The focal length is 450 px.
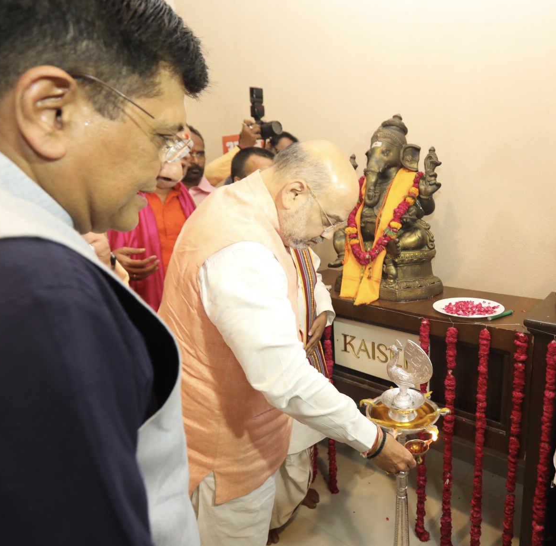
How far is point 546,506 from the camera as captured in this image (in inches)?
59.3

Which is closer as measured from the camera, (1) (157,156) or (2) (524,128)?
(1) (157,156)

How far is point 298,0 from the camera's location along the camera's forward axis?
8.62ft

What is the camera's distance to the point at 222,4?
312cm

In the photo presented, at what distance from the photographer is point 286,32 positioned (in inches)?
108

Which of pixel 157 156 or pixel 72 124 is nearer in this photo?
pixel 72 124

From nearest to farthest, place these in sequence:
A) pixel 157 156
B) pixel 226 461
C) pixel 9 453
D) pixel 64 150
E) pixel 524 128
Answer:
pixel 9 453 < pixel 64 150 < pixel 157 156 < pixel 226 461 < pixel 524 128

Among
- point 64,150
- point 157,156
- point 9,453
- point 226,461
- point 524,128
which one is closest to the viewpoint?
point 9,453

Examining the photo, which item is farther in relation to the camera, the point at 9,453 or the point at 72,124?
the point at 72,124

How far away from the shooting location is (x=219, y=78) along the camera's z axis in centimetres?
327

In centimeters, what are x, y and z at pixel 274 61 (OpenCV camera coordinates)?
(-2, -135, 286)

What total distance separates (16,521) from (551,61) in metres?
2.24

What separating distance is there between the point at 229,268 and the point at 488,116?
5.06 ft

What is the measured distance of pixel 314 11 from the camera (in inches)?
101

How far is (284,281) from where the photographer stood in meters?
1.15

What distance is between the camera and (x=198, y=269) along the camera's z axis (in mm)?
1166

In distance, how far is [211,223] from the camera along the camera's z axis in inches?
48.2

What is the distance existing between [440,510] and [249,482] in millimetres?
1206

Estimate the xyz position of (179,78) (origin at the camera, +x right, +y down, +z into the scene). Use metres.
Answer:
(-0.12, -0.24, 0.56)

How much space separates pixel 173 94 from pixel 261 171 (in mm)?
895

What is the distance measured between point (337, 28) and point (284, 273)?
1891mm

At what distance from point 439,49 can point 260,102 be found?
97 cm

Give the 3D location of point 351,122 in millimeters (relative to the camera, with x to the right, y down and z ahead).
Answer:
(409, -843, 2498)
